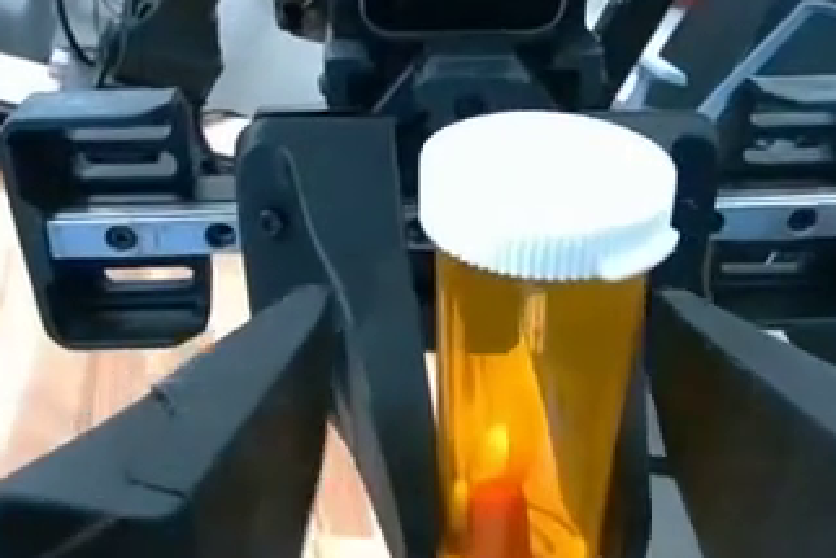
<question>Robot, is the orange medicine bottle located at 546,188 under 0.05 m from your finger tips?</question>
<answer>Yes</answer>
